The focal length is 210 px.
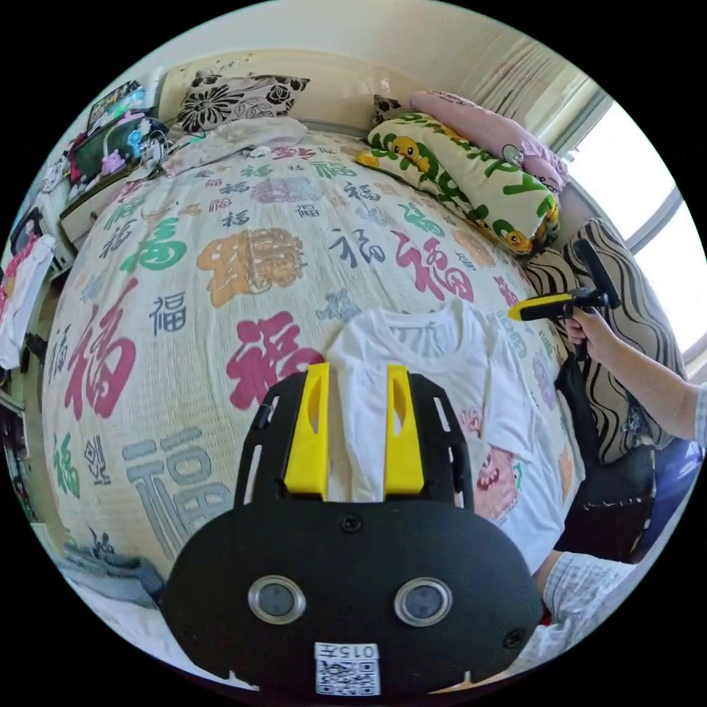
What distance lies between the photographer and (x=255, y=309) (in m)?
0.241

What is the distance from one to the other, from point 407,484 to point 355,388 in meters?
0.183

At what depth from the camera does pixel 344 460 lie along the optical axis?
21.0 centimetres

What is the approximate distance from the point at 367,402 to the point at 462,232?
648 mm

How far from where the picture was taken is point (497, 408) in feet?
0.981

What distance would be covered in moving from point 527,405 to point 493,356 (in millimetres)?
139

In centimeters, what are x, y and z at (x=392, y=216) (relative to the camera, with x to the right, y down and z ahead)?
(8.7, -34.6, 41.8)

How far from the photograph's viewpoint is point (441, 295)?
35.1cm

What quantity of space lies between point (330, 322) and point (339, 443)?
5.89 inches

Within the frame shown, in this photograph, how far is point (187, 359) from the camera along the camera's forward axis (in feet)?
0.642

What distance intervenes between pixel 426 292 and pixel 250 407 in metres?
0.323

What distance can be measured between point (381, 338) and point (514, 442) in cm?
30.8

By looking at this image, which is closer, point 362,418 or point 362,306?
point 362,418

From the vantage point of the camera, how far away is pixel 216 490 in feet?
0.524

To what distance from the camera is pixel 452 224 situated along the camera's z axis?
1.754ft

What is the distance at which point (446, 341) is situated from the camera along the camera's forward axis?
0.307 m

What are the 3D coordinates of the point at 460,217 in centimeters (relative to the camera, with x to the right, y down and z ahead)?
(39.1, -53.5, 60.1)

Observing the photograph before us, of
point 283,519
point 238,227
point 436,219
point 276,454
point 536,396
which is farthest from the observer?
point 436,219

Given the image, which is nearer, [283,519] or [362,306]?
[283,519]

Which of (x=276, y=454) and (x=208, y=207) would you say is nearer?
(x=276, y=454)

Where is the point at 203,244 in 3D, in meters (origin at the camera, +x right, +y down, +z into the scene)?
(-0.256, -0.195, 0.257)

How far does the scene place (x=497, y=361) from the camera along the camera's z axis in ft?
1.120

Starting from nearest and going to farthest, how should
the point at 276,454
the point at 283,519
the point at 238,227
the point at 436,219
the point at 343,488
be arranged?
the point at 283,519 → the point at 276,454 → the point at 343,488 → the point at 238,227 → the point at 436,219
